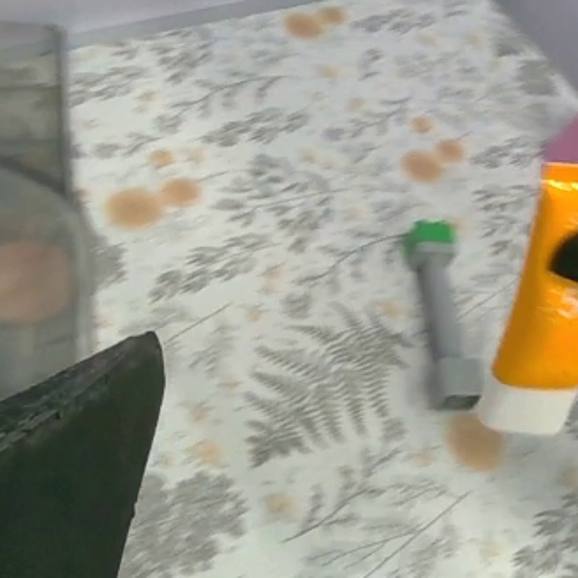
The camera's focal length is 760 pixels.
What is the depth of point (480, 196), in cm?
70.8
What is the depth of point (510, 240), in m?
0.688
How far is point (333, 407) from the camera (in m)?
0.542
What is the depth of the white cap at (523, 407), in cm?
28.9
